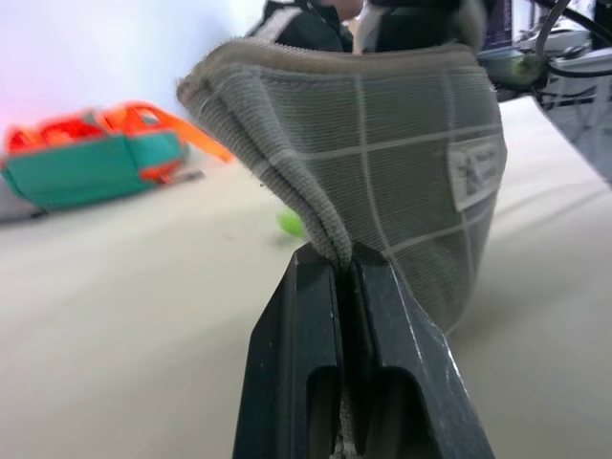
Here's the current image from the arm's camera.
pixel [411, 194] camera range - 12.4cm
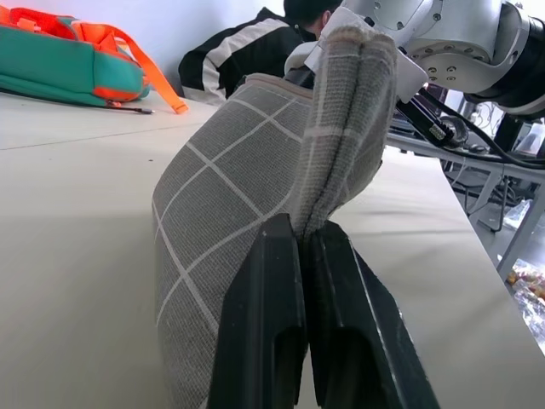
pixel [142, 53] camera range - 56.7cm
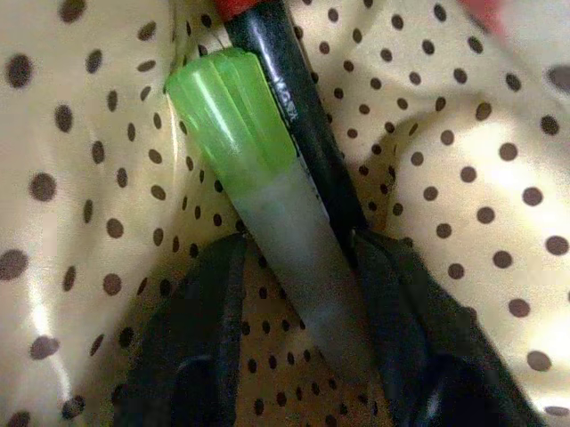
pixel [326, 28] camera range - 9.7cm
